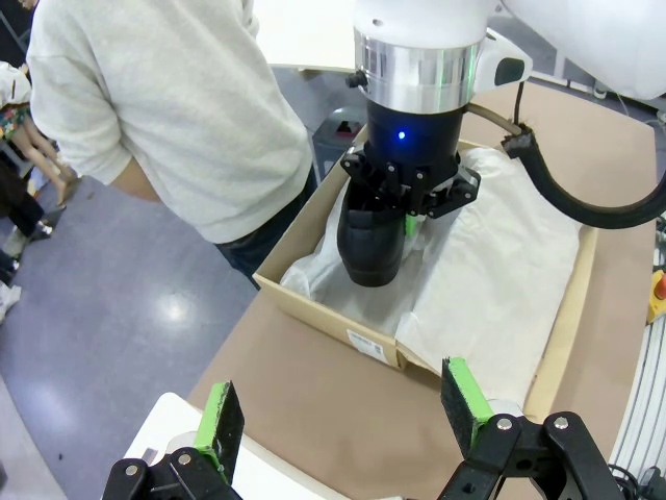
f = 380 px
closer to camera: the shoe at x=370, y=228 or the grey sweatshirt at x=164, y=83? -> the shoe
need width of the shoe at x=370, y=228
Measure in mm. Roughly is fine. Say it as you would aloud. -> sixty-six millimetres
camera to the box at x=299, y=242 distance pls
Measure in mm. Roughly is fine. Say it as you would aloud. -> five hundred fifty-three millimetres
